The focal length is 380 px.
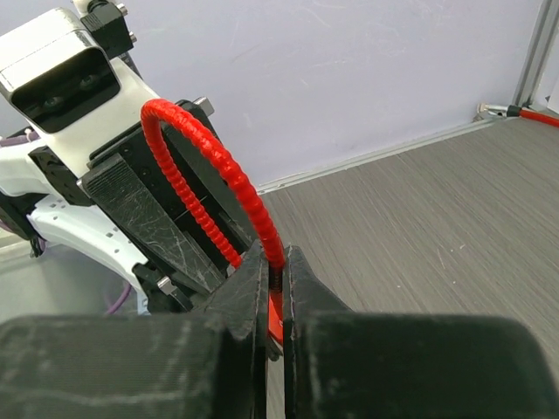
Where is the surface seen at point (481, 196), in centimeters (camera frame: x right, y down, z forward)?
(32.9, -2.1, 60.7)

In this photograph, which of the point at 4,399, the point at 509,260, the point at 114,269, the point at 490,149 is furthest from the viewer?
the point at 490,149

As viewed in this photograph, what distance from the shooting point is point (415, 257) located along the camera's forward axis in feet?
1.762

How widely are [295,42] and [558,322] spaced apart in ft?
1.779

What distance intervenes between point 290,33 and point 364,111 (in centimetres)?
22.2

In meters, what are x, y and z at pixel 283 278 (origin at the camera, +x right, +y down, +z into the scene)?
(0.001, 0.020, 0.109)

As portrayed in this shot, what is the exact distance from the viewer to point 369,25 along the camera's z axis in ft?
2.095

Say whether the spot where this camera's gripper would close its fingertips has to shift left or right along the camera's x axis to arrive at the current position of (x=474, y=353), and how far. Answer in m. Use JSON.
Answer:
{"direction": "right", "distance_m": 0.018}

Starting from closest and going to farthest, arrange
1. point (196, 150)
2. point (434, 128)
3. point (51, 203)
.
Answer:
point (196, 150), point (51, 203), point (434, 128)

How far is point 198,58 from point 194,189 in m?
0.466

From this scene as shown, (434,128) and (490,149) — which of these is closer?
(490,149)

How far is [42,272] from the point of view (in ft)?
2.040

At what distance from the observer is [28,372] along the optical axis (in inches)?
1.25

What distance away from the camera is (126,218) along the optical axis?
0.579ft

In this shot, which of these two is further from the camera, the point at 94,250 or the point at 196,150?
the point at 94,250

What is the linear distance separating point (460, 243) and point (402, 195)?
12.9 cm

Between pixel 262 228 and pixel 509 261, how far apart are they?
516 millimetres

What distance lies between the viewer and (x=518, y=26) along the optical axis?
0.719 metres

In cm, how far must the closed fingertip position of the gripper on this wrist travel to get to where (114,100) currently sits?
11.4

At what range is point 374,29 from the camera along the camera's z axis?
0.643 meters

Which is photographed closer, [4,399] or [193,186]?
[4,399]

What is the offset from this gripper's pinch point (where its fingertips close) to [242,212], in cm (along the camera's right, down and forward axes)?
(-1.8, -1.6, 4.3)

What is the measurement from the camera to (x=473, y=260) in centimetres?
51.9

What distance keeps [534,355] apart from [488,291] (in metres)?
0.522

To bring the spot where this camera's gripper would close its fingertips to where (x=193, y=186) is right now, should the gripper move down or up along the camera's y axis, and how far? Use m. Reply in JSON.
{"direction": "up", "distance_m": 0.029}

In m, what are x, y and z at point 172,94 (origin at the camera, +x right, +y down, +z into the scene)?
(-0.175, -0.188, 0.619)

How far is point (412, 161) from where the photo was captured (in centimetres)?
70.0
